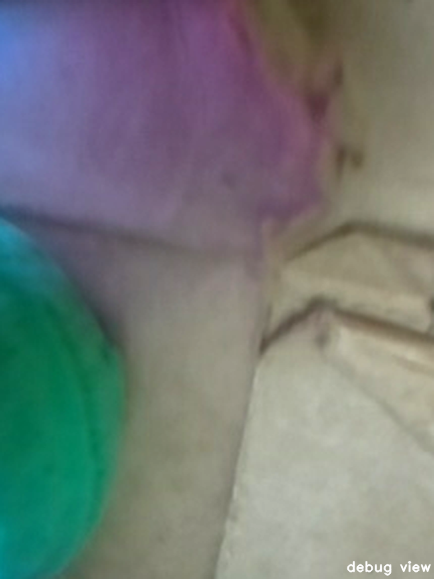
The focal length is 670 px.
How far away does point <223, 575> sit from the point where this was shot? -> 0.063 m
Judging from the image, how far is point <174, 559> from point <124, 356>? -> 0.020 m
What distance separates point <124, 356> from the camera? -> 0.062 m
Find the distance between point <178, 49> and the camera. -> 0.056 m
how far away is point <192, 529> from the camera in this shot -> 0.063 m
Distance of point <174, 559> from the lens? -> 0.064 m
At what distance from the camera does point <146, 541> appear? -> 0.064 m
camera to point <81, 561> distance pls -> 0.065 m
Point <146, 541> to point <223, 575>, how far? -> 0.008 m
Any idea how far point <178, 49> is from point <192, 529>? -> 0.044 m
